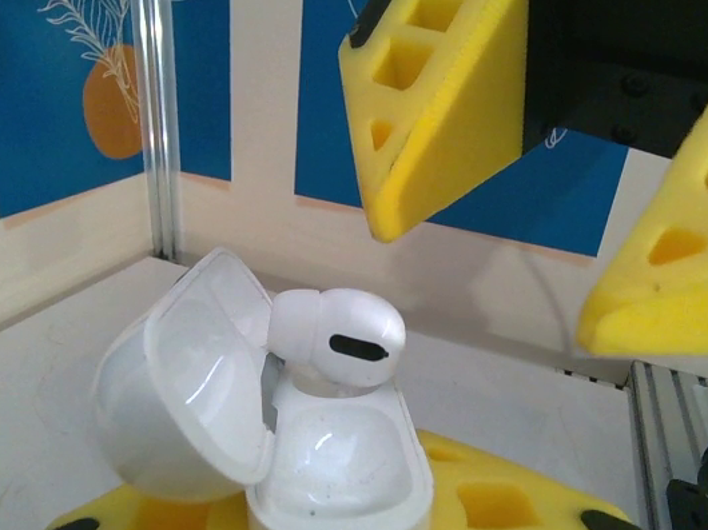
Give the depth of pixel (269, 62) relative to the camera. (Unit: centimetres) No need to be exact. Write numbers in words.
seventy-two centimetres
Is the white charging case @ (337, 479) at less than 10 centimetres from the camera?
yep
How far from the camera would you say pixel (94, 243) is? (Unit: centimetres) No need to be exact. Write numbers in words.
seventy-six centimetres
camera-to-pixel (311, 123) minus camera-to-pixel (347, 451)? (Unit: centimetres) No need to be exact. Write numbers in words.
sixty-six centimetres
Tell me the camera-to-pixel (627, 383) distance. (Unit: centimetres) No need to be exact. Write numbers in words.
sixty-seven centimetres
